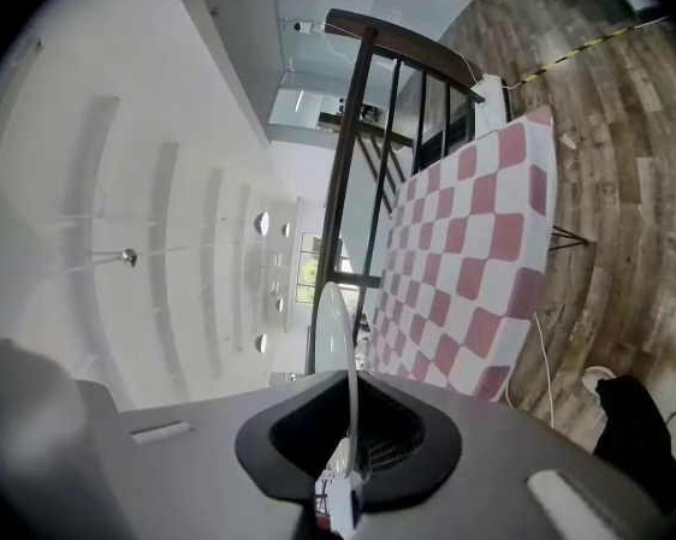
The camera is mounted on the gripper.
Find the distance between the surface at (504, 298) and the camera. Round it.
I'd say 23 centimeters.
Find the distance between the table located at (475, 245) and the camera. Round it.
I'd say 31 centimeters.
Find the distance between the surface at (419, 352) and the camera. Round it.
I'd say 45 centimeters.
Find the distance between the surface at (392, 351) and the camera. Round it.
I'd say 60 centimeters.
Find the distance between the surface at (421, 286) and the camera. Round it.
I'd say 49 centimeters.
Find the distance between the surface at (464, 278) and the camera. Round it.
I'd say 33 centimeters.
